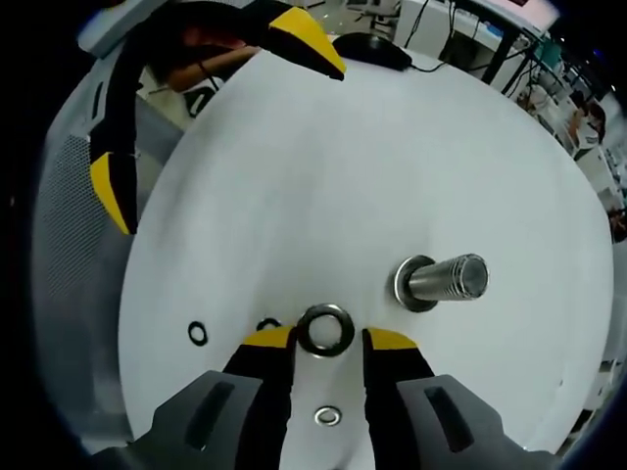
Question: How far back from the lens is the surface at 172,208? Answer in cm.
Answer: 14.6 cm.

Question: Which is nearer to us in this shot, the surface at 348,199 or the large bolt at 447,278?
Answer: The large bolt at 447,278.

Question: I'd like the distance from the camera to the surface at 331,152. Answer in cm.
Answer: 15.3 cm.

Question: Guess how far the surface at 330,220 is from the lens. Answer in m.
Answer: 0.139 m.

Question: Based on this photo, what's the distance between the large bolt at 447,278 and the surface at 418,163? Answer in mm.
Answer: 115 mm.

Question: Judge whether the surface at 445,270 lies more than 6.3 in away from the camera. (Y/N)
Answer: N.

